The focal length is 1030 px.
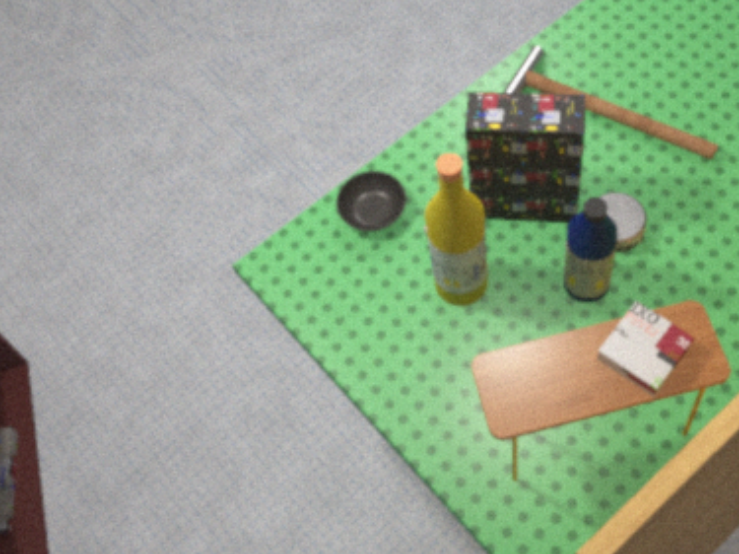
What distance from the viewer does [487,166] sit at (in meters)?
1.387

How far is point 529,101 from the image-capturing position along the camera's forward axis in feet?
4.347

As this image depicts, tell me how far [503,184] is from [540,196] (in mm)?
59

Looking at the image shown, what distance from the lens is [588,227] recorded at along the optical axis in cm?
128.5

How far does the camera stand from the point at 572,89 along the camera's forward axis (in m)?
1.571

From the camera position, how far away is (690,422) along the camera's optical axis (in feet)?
4.196

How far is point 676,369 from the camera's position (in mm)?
1163

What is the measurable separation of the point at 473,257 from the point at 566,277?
0.499ft

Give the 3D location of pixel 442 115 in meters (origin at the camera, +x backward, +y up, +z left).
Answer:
(-1.610, 0.255, -0.116)

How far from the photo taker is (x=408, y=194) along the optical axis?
5.080ft

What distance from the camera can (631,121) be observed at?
1.535 metres

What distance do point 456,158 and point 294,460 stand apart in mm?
1049

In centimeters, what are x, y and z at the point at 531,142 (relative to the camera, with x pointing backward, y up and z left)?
(-132.5, 17.4, -21.1)

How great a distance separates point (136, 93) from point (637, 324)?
5.763 feet

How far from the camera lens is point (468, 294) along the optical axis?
4.661ft

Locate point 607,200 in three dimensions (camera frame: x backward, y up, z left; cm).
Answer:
(-146.0, 11.0, -34.3)

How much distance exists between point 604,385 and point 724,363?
0.139 meters
